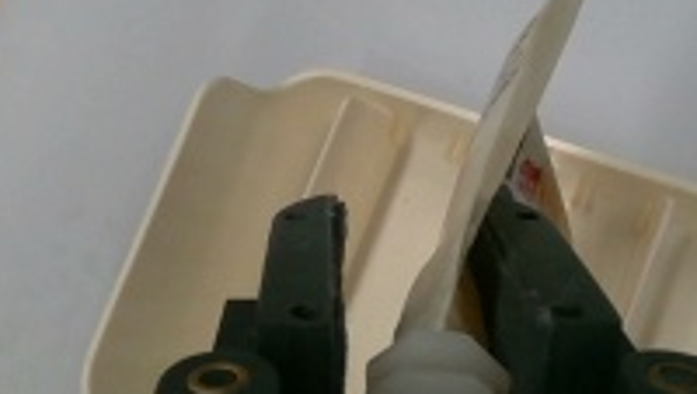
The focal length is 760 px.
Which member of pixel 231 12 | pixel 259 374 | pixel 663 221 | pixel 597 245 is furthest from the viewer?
pixel 231 12

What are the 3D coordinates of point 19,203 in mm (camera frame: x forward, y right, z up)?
(368, -162, -3)

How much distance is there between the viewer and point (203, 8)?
0.35 metres

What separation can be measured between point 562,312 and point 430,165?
0.22 meters

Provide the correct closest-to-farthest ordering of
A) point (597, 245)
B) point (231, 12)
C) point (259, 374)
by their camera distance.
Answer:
point (259, 374) → point (597, 245) → point (231, 12)

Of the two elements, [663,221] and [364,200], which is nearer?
[663,221]

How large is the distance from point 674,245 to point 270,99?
0.15 m

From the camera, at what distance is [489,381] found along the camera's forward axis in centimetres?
8.4

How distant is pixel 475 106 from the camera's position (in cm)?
30.2

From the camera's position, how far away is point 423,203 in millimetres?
299

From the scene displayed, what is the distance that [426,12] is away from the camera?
1.030 feet

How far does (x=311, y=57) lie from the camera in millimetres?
328

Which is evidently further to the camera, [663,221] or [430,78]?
[430,78]

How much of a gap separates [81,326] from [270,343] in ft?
0.96

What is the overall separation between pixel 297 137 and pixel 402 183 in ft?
0.15

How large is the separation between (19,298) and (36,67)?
0.376 feet

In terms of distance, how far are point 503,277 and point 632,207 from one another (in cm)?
19.0

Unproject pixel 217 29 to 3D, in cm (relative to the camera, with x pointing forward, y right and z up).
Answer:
(34.5, -5.9, 7.6)

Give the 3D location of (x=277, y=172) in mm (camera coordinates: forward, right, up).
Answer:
(284, -27, 9)

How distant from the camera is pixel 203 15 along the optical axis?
34.8cm

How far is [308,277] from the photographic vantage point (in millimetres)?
90

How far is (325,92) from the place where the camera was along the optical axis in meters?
0.27

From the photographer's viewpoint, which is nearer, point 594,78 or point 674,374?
point 674,374
